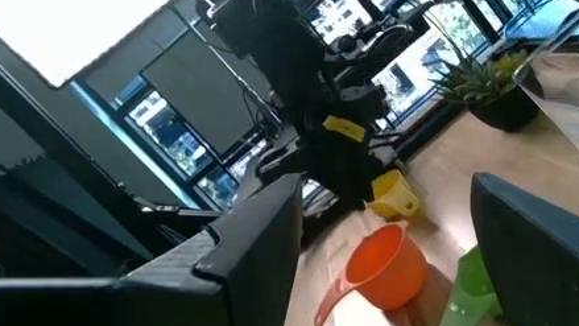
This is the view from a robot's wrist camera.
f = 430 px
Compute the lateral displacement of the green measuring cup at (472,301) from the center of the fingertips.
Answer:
Right: 8.7 cm.
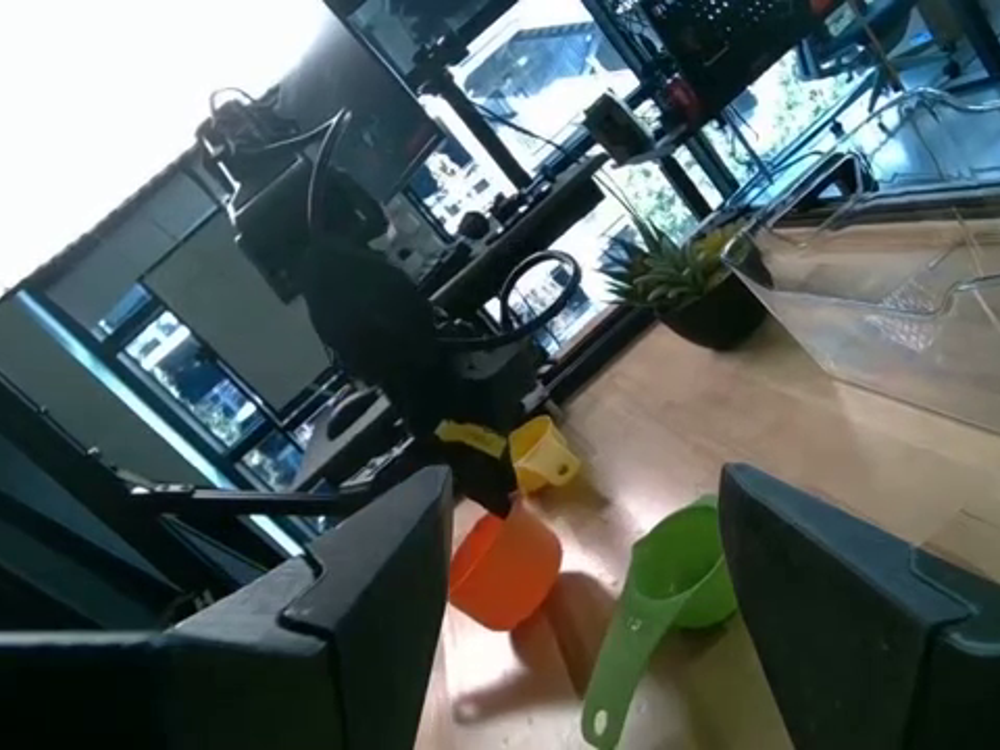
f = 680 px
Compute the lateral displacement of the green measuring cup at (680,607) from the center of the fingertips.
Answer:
Right: 6.2 cm.
